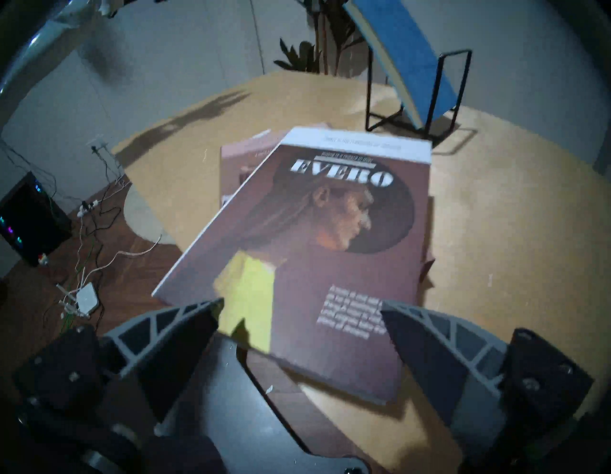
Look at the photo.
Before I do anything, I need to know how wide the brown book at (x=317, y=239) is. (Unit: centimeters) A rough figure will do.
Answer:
17 cm
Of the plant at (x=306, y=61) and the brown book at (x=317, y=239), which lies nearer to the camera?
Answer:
the brown book
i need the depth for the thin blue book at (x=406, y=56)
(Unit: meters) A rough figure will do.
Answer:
0.29 m
